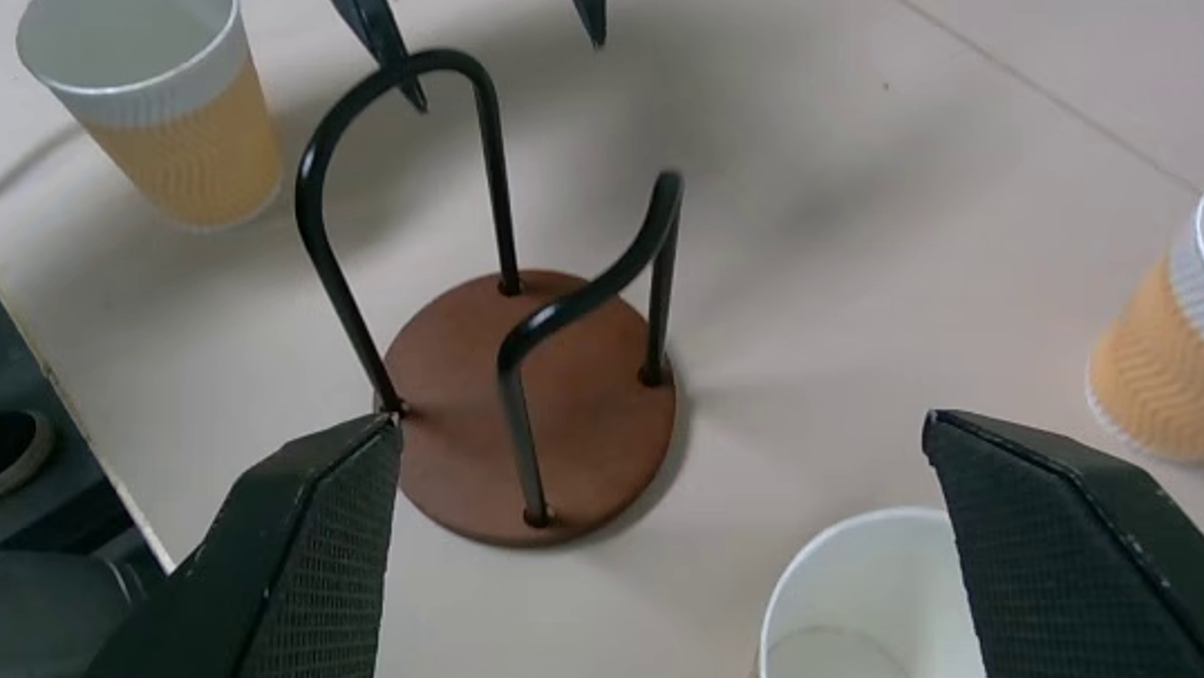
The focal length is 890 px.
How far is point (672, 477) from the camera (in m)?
0.301
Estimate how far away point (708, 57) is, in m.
0.402
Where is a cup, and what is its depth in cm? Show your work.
Pixel: (130, 34)
Opposite edges: (102, 145), (240, 17)
Span in the image = sqrt((240 - 102)**2 + (145 - 17)**2) = 188 px
True span ~ 6.5 cm
Depth = focal length * true span / span in the image = 890 * 6.5 / 188 = 30.8 cm
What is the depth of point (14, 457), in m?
1.063
